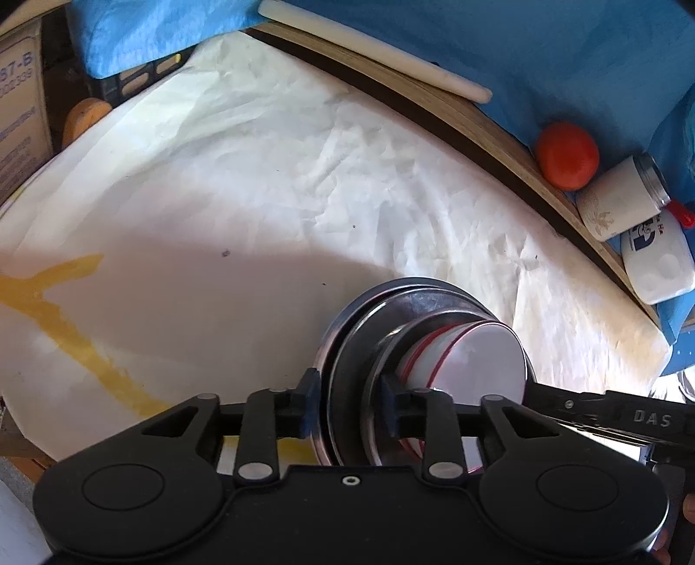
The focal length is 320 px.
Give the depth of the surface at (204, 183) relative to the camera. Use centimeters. 21.1 cm
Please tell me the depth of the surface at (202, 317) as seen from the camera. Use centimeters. 18.3 cm
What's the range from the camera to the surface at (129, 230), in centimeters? 17.6 cm
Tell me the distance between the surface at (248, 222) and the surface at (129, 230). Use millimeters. 85 mm
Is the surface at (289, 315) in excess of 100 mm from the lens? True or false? true
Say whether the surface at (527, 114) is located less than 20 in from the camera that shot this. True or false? true
